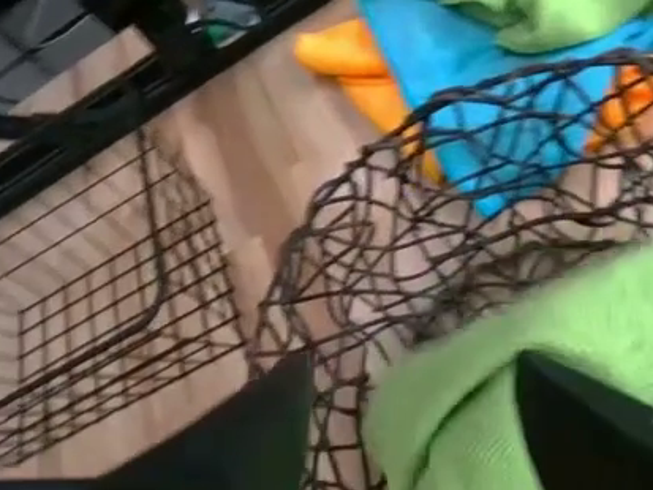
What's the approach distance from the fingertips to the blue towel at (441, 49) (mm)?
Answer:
349 millimeters
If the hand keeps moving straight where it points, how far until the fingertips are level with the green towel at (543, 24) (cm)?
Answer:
28.5 centimeters
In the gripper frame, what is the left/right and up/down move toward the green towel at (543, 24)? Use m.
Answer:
right: 0.103 meters, up: 0.100 meters
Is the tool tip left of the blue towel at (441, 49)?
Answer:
yes
